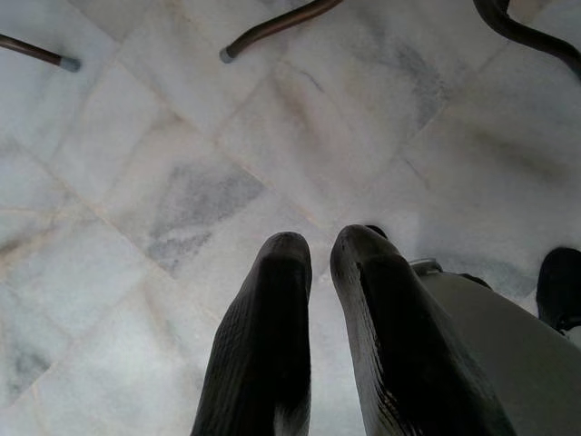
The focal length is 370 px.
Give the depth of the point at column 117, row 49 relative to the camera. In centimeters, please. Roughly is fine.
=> About 75 cm from the camera.
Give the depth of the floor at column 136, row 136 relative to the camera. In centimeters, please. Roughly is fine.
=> About 74 cm from the camera.
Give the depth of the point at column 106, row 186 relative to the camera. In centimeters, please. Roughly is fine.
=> About 75 cm from the camera.
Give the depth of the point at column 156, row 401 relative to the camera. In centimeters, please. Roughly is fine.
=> About 73 cm from the camera.
